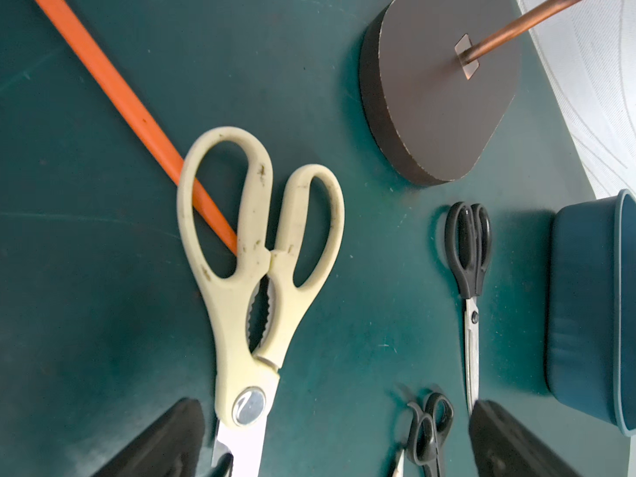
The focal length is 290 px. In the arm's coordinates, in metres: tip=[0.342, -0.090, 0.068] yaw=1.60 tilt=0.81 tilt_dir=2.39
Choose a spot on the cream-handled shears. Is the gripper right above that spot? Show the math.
Cream-handled shears: pixel (259, 270)
Going straight down, the gripper lands at: (277, 378)
Offset right in the picture ≈ -0.010 m
Offset up in the picture ≈ 0.046 m
Picture right, in the arm's axes = (cos(yaw), sin(yaw)) = (cos(1.60), sin(1.60)) = (-0.029, 1.000)
Picture up, in the arm's axes = (-sin(yaw), cos(yaw)) = (-1.000, -0.029)
Move = offset right * picture right + offset up * picture up = -0.010 * (-0.029, 1.000) + 0.046 * (-1.000, -0.029) = (-0.046, -0.011) m
Target = tip + move = (0.342, -0.090) + (-0.046, -0.011) = (0.296, -0.101) m
Length of the move = sqrt((-0.046)^2 + (-0.011)^2) = 0.047 m
Lined up (within 0.02 m)? 0.047 >= 0.02, so no
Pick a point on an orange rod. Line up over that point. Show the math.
Orange rod: pixel (127, 98)
Going straight down, the gripper lands at: (277, 378)
Offset right in the picture ≈ -0.059 m
Offset up in the picture ≈ 0.105 m
Picture right, in the arm's axes = (cos(yaw), sin(yaw)) = (cos(1.60), sin(1.60)) = (-0.029, 1.000)
Picture up, in the arm's axes = (-sin(yaw), cos(yaw)) = (-1.000, -0.029)
Move = offset right * picture right + offset up * picture up = -0.059 * (-0.029, 1.000) + 0.105 * (-1.000, -0.029) = (-0.103, -0.062) m
Target = tip + move = (0.342, -0.090) + (-0.103, -0.062) = (0.239, -0.152) m
Length of the move = sqrt((-0.103)^2 + (-0.062)^2) = 0.120 m
Lined up before the move (within 0.02 m)? 0.120 >= 0.02, so no
